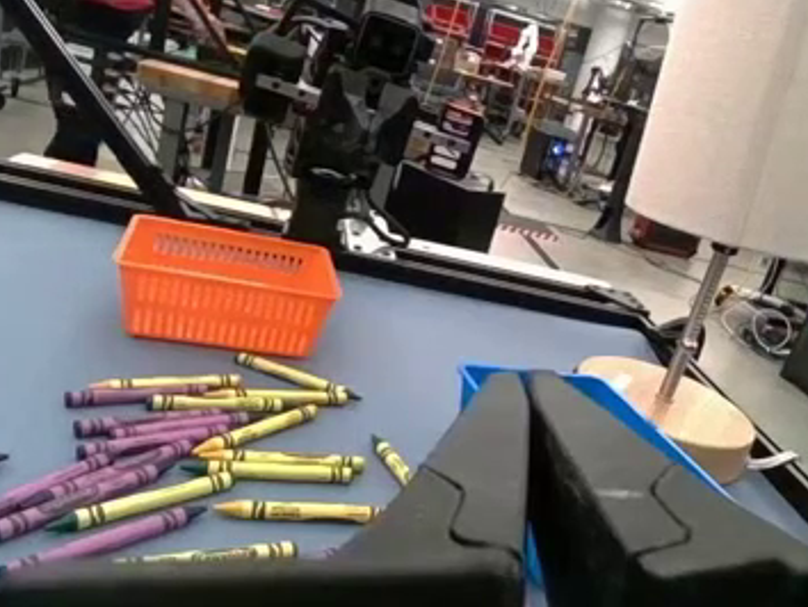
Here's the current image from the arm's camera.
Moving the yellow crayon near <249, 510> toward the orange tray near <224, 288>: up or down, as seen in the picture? up
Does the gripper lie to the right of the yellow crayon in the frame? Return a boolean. true
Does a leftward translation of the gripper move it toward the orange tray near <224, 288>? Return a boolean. true
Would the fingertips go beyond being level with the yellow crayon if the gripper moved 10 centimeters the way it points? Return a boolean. false
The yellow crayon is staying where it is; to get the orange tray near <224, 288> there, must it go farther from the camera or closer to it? closer
